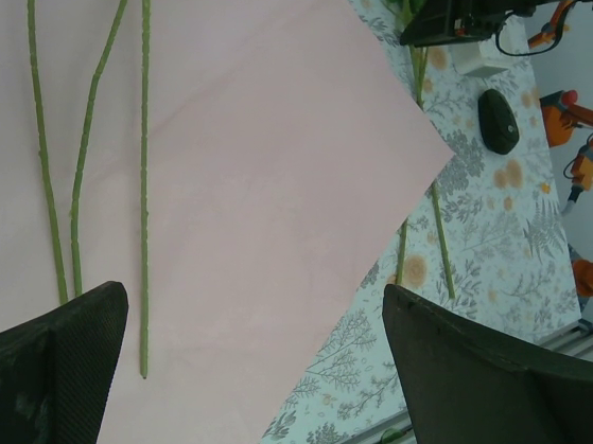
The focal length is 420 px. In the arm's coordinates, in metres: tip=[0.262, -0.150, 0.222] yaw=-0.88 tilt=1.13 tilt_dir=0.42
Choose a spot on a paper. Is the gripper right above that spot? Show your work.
Paper: pixel (294, 154)
Where the gripper would land: (125, 305)
Offset right in the image ≈ 0.158 m
Offset up in the image ≈ 0.157 m
Image right, in the arm's axes = (cos(yaw), sin(yaw)) = (cos(-0.88), sin(-0.88)) = (0.637, -0.771)
Image up, in the arm's axes = (-sin(yaw), cos(yaw)) = (0.771, 0.637)
Move = offset right * image right + offset up * image up = 0.158 * (0.637, -0.771) + 0.157 * (0.771, 0.637) = (0.222, -0.022) m
New position = tip + move = (0.262, -0.150) + (0.222, -0.022) = (0.484, -0.172) m
Distance to move = sqrt(0.222^2 + (-0.022)^2) = 0.223 m
Lined up (within 0.02 m)? 0.223 >= 0.02, so no
